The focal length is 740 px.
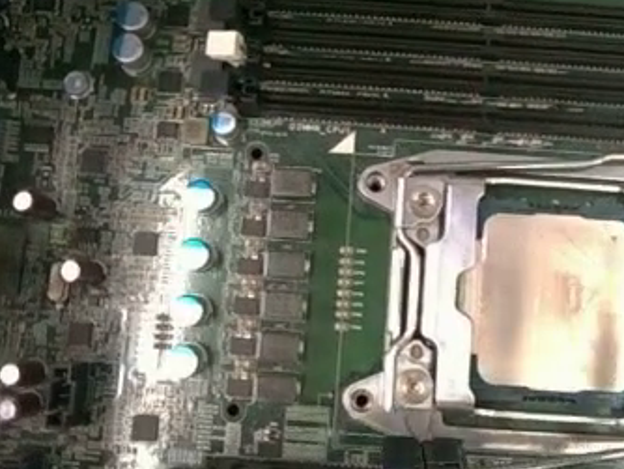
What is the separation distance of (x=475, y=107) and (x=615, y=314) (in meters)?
0.064

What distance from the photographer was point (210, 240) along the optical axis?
196 millimetres

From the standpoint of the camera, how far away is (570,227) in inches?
7.18

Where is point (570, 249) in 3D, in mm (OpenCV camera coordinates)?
(65, 4, 182)

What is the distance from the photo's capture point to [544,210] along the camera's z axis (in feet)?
0.613

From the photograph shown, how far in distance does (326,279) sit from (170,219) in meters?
0.043

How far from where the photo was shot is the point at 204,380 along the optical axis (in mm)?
193

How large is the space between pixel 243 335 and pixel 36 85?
8.8cm

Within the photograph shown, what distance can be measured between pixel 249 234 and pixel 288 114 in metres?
0.033

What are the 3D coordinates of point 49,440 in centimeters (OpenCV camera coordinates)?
(-6.5, 5.1, 19.3)

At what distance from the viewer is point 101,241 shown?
19.8 centimetres

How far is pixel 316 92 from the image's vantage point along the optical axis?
196 millimetres

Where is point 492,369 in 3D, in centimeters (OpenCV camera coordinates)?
(4.4, 3.3, 18.1)

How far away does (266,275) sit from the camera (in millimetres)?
188

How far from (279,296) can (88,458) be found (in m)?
0.062

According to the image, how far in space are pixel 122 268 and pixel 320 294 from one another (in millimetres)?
52

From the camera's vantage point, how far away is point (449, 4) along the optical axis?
7.68 inches

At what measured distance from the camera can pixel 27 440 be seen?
19.3cm
